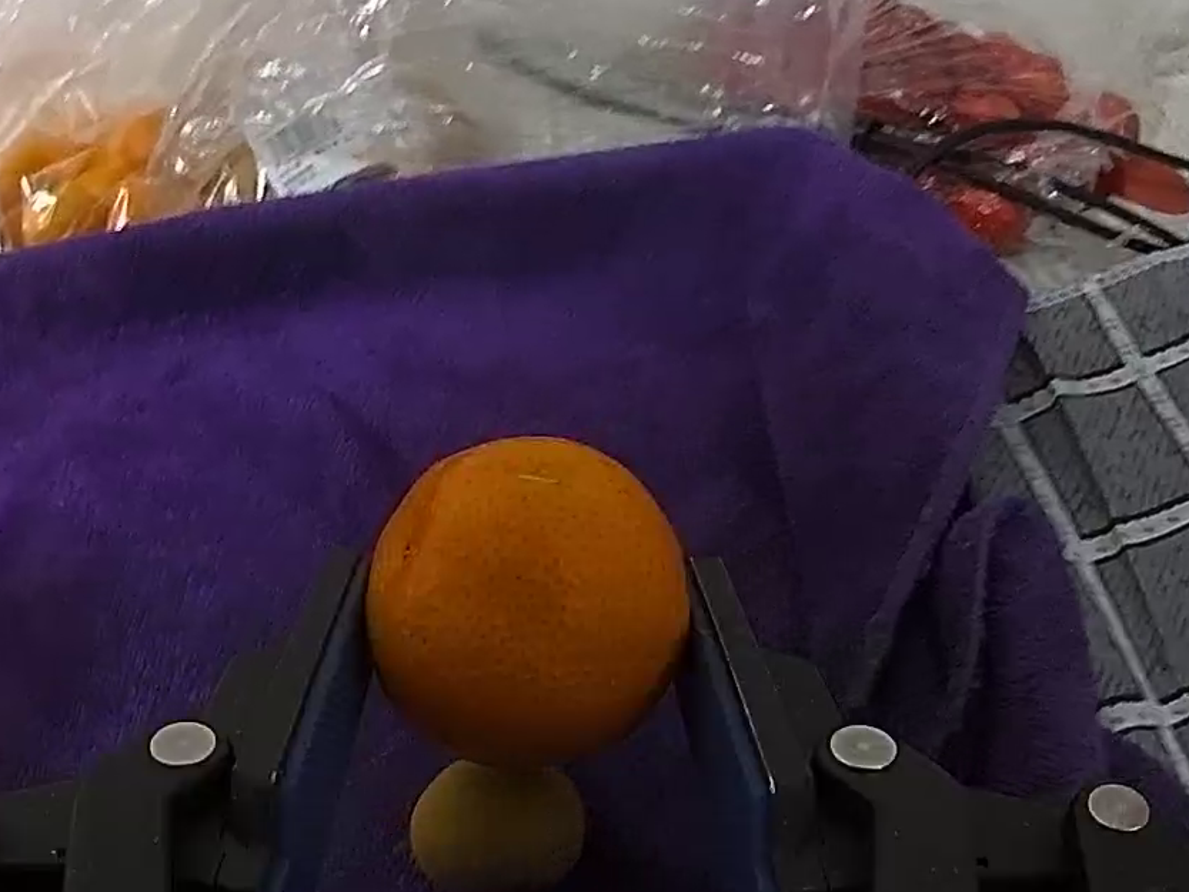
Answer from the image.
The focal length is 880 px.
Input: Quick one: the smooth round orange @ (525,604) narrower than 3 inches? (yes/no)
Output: Yes.
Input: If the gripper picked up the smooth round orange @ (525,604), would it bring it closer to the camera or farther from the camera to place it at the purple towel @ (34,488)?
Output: Farther.
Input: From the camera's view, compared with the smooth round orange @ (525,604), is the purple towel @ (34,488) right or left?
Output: Left.
